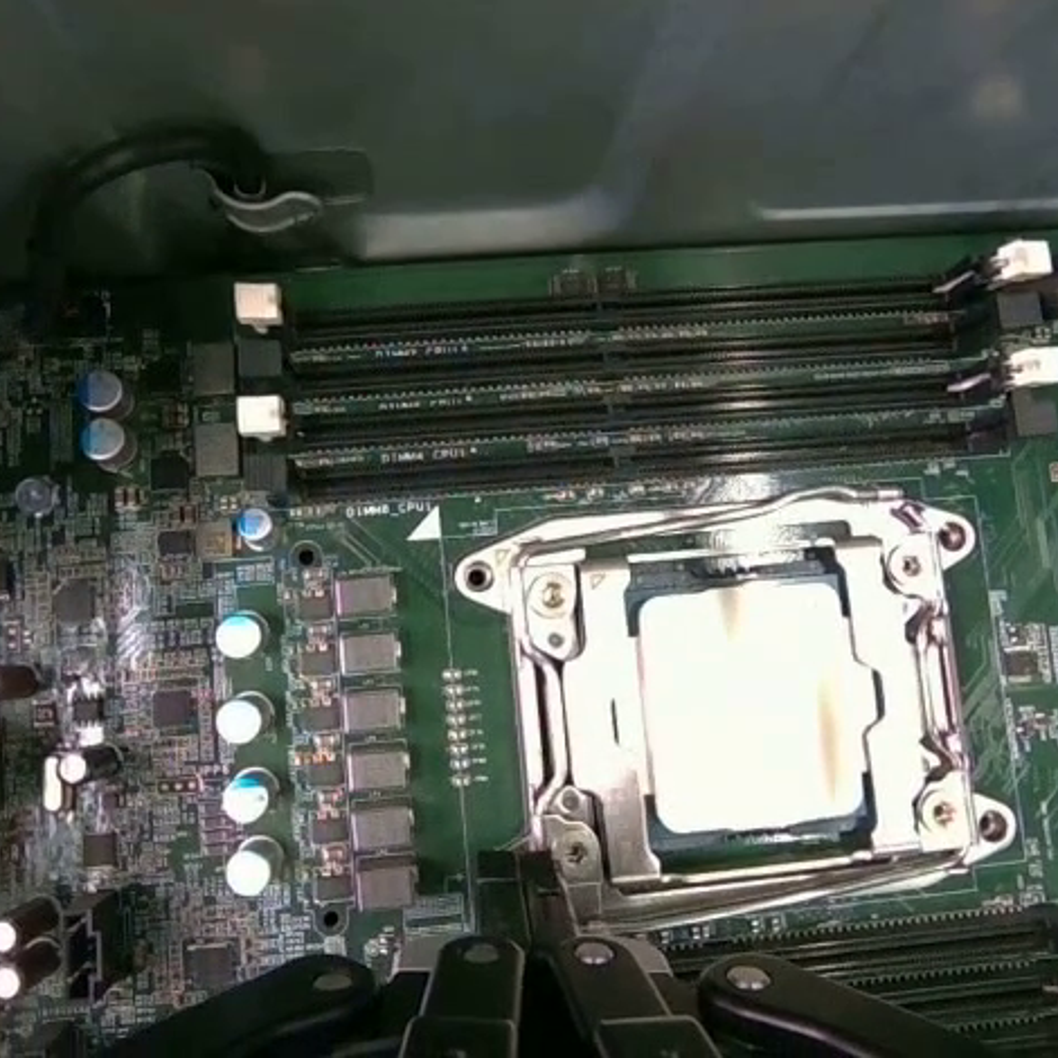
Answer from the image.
- Set the gripper width for the chip: how wide is it? Use a full sentence.
- Edge to edge, the chip spans 4.5 centimetres.
- Give the depth of the board relative to the camera. Use a full sentence.
- From where the picture was taken, the board is about 15.9 centimetres away.
- i need the depth for the chip
Use a full sentence.
- The distance between the lens and the chip is 16.2 centimetres.
- Depth of the cover from the viewer? Use a full sentence.
- The camera sees the cover at a depth of 16.5 centimetres.
- Length of the straight line joining the board at [386, 721] and the chip at [755, 701]? Use a full sentence.
- Measured point to point, the board and the chip are 6.7 centimetres apart.
